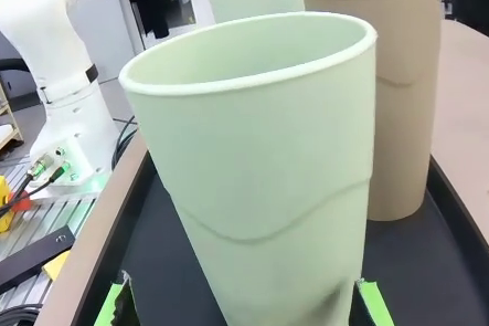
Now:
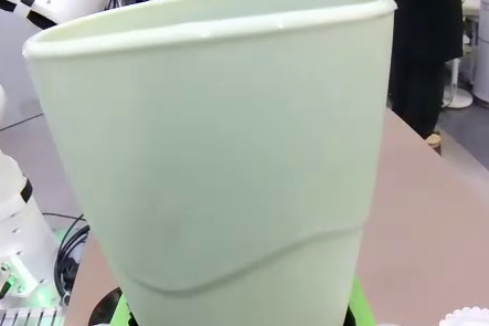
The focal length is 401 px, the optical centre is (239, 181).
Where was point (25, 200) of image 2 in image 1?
[90, 80]
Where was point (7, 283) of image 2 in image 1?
[60, 168]
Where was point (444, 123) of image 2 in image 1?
out of view
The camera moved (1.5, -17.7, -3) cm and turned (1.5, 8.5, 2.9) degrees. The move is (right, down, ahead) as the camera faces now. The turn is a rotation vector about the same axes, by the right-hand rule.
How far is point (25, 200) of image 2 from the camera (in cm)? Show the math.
Same point in image 1: (90, 80)
Lens distortion: too large to triangulate
Depth ≈ 64.4 cm
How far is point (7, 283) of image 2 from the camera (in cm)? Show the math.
Same point in image 1: (60, 168)
Lens distortion: too large to triangulate
Depth ≈ 64.6 cm
